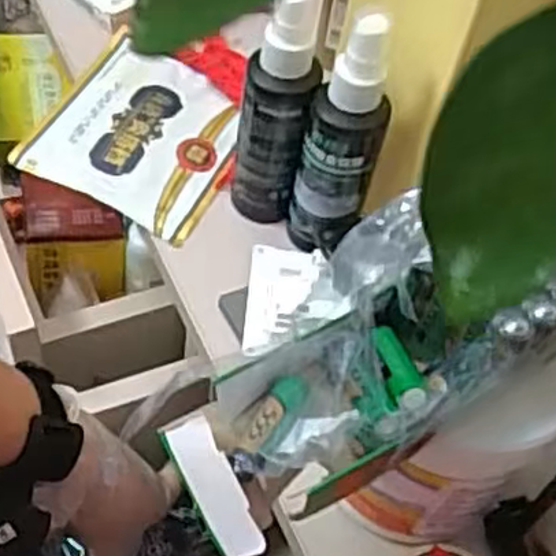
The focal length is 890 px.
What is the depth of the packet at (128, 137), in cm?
57.4
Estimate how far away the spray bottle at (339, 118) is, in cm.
47.8
